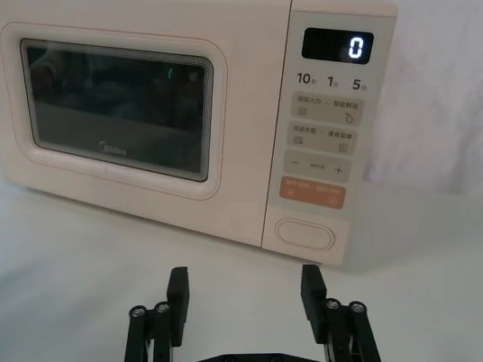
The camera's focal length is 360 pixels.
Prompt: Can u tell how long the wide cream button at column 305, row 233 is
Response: Roughly 0.06 m.

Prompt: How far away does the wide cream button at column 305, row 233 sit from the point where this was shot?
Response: It's 0.34 m away.

